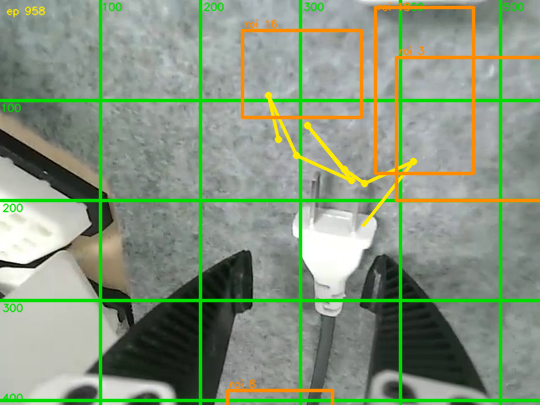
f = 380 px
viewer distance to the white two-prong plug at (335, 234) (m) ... 0.12
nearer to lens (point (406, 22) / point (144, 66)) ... point (406, 22)
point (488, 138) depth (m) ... 0.10
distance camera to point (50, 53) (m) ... 0.12
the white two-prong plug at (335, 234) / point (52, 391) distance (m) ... 0.08
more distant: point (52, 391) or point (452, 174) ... point (452, 174)
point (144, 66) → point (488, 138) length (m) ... 0.10
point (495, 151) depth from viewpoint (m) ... 0.10
